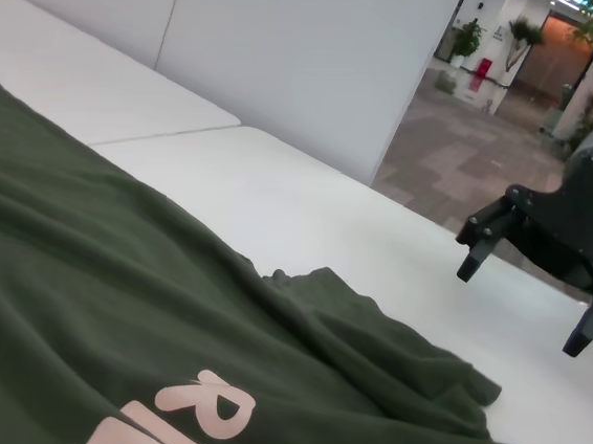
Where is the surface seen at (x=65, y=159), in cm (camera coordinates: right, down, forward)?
(-21.1, -5.7, 58.6)

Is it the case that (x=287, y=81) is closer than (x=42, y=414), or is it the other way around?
(x=42, y=414)

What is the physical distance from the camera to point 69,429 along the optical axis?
30.9cm

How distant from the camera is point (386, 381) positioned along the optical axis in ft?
1.394

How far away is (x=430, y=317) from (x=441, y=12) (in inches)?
17.53

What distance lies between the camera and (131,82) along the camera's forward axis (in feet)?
2.939

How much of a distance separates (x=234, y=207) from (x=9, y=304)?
0.305 metres

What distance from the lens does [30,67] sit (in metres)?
0.784

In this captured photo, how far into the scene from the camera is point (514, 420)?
19.29 inches

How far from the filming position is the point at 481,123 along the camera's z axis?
260.52 inches

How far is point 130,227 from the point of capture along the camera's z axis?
516 mm

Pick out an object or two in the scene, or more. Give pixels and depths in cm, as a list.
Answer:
- shirt (124, 317): 40.8 cm

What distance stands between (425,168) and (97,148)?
12.710 ft

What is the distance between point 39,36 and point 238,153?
0.365m

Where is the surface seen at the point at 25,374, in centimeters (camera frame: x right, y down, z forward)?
(-13.9, 7.8, 32.9)

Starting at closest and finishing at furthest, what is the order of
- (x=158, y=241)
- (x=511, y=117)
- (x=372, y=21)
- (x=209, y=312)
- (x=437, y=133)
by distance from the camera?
(x=209, y=312), (x=158, y=241), (x=372, y=21), (x=437, y=133), (x=511, y=117)

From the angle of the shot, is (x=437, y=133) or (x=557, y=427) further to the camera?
(x=437, y=133)

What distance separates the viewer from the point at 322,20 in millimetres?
903
